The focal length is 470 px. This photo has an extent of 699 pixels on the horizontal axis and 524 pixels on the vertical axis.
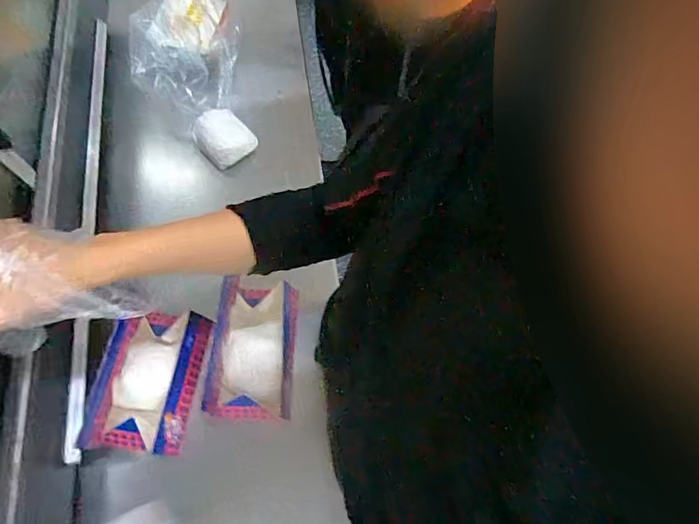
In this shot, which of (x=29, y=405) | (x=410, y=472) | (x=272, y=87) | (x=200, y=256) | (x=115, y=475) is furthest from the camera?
(x=272, y=87)

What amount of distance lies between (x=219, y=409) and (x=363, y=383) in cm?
24.6

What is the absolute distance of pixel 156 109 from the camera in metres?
0.820

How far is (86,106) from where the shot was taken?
0.746 m

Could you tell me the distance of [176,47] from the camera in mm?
739

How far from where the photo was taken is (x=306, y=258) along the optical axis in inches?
18.77

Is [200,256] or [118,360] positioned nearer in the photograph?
[200,256]

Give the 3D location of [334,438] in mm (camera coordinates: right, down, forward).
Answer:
(-13, 148, 398)

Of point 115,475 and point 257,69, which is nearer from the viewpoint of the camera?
point 115,475

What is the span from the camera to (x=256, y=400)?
59.5 cm

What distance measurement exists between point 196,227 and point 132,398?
0.294 m

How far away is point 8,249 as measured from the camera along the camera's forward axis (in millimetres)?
337

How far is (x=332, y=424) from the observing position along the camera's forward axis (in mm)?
405

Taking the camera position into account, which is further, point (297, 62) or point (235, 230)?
point (297, 62)

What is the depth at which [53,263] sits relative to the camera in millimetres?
346

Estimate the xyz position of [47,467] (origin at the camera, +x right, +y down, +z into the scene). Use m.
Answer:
(-0.347, 0.236, 0.545)

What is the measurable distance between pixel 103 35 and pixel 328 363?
2.102 feet

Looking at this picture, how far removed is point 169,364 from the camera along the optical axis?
61.3cm

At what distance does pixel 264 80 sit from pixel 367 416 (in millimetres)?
622

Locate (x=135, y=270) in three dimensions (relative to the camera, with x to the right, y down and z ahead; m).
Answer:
(-0.175, 0.007, 0.388)

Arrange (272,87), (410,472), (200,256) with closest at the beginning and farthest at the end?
(410,472)
(200,256)
(272,87)

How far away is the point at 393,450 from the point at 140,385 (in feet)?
1.188

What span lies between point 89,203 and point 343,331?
59.7cm
